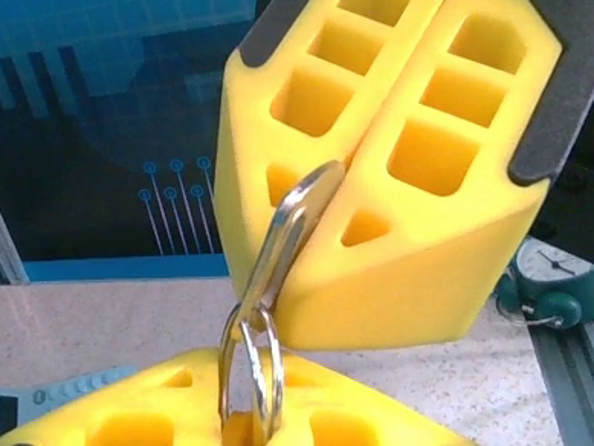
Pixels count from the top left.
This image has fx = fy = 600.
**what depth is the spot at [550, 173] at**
8.1cm

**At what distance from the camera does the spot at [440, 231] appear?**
7.9cm

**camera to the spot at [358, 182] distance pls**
8.1cm

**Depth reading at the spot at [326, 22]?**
9.3cm

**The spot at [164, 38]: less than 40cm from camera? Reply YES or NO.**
NO

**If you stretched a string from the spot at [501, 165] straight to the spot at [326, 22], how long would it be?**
3.5cm

